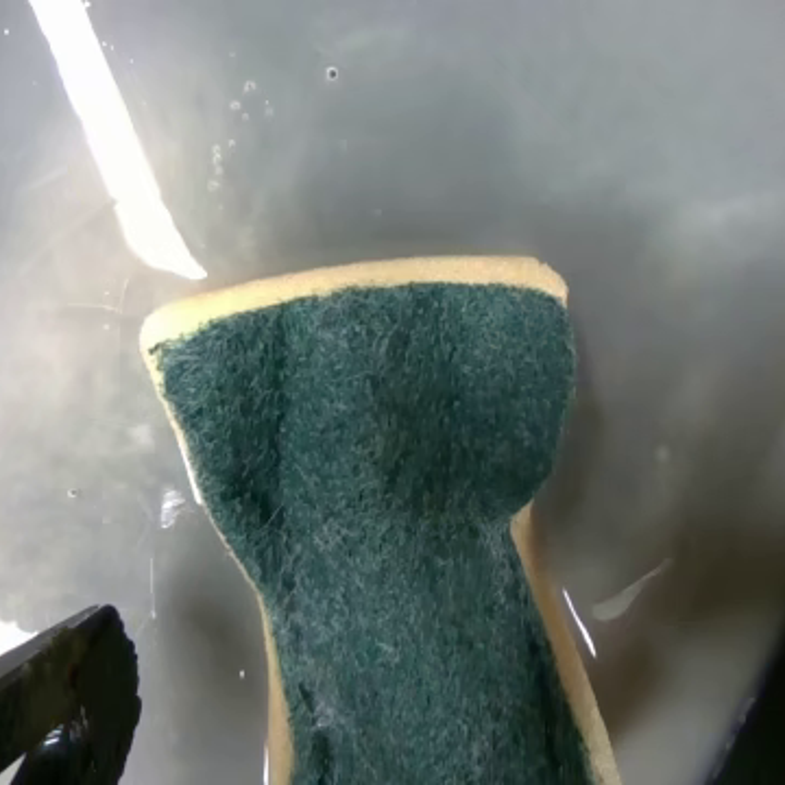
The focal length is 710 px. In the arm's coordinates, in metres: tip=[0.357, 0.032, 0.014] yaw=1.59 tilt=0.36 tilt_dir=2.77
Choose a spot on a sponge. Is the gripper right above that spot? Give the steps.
Sponge: pixel (363, 380)
Going straight down, the gripper lands at: (480, 642)
Error right in the image ≈ -0.015 m
Error up in the image ≈ 0.035 m
Image right, in the arm's axes = (cos(yaw), sin(yaw)) = (cos(1.59), sin(1.59)) = (-0.019, 1.000)
Image up, in the arm's axes = (-sin(yaw), cos(yaw)) = (-1.000, -0.019)
Move = error right × image right + error up × image up = -0.015 × (-0.019, 1.000) + 0.035 × (-1.000, -0.019) = (-0.035, -0.016) m
Target = tip + move = (0.357, 0.032) + (-0.035, -0.016) = (0.322, 0.016) m
Length of the move = √((-0.035)² + (-0.016)²) = 0.038 m
Lined up (within 0.02 m)? 0.038 ≥ 0.02, so no
